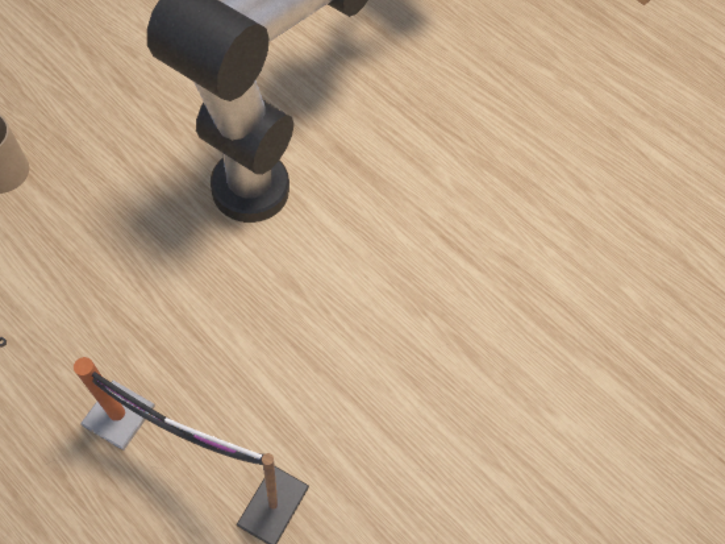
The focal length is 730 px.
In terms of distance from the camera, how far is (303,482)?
99.4 cm

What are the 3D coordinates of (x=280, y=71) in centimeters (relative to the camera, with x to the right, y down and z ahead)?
(-15.1, -36.8, 135.4)

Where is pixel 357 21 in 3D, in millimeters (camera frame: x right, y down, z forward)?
(-10, -484, 1430)

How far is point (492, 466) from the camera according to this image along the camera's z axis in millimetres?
1042

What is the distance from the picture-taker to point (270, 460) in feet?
2.462

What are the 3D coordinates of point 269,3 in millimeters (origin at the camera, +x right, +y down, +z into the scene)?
(-116, -332, 912)

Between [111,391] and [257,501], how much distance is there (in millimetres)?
250

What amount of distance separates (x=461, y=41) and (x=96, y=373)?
3.116 ft

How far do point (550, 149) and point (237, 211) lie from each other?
57.3 cm

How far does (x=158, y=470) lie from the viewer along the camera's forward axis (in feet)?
3.273

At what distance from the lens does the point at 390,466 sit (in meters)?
1.029

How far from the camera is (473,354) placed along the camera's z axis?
112.1cm

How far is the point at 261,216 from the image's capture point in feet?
3.882

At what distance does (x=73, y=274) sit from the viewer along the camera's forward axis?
3.692 ft

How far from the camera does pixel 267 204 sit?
117.5 centimetres
